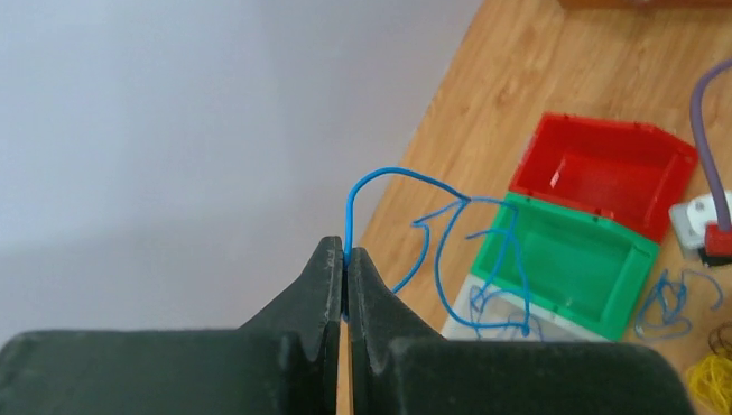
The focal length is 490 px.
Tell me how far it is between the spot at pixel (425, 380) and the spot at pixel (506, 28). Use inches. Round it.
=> 37 in.
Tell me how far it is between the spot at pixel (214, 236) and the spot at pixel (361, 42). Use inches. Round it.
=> 16 in.
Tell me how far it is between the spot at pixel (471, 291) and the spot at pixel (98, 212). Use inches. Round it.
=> 20 in.
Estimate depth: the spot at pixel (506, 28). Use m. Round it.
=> 0.86 m.
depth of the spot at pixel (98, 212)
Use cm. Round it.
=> 62 cm.
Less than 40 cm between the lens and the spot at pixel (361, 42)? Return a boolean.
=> False
